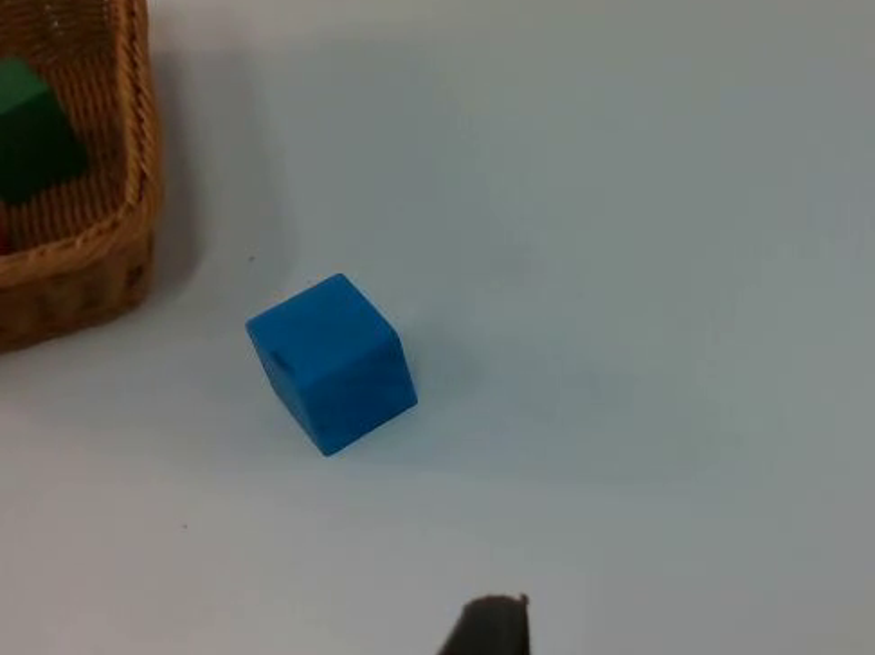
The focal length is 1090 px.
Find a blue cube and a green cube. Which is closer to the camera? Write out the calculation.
Blue cube: at (330, 353), depth ~ 46.2 cm
Green cube: at (42, 152), depth ~ 59.2 cm
Comparison: 46.2 < 59.2
Closer to the camera: blue cube
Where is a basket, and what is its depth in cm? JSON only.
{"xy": [74, 11], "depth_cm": 68.0}
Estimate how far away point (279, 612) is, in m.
0.440
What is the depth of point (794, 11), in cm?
68.2
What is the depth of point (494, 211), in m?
0.585
